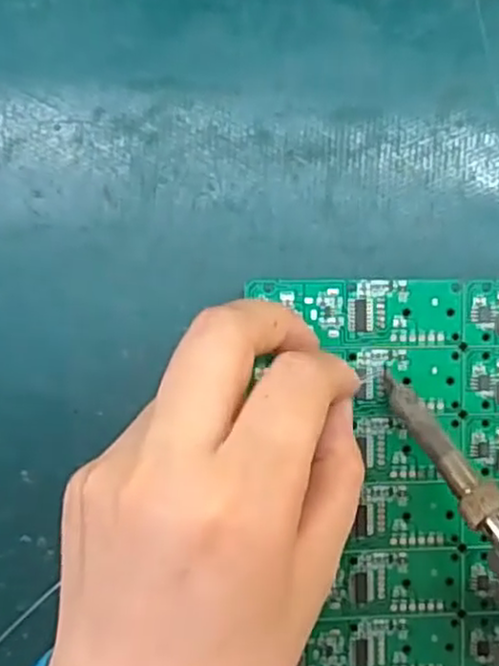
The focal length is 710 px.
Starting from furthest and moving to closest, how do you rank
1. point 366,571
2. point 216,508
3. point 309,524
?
point 366,571
point 309,524
point 216,508

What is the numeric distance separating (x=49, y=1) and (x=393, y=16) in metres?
0.11

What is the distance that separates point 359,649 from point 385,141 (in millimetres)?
165

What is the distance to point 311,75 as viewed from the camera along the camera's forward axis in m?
0.23

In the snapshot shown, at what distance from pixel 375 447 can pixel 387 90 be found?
116 mm

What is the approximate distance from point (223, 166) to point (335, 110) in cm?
4.1

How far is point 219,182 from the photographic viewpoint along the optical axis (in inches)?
9.27

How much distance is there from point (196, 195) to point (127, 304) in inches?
1.63

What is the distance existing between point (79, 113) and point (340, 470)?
138mm

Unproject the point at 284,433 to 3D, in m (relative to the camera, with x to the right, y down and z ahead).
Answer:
(0.008, 0.023, 0.162)

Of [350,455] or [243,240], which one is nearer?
[350,455]

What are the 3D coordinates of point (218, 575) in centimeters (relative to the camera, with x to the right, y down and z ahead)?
(-0.6, 5.2, 15.3)

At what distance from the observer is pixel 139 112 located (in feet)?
0.77

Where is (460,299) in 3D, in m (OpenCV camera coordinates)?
(0.067, -0.011, 0.221)

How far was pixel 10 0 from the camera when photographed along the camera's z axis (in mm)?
235

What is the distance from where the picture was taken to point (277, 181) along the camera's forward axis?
0.23 m

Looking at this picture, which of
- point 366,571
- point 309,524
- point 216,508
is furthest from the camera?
point 366,571

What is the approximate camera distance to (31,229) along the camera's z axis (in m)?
0.24

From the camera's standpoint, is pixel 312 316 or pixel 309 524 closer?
pixel 309 524

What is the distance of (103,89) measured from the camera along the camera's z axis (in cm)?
23.5

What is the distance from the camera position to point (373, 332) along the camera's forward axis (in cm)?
22.2

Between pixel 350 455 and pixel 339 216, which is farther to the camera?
pixel 339 216

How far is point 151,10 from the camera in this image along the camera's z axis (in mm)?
235
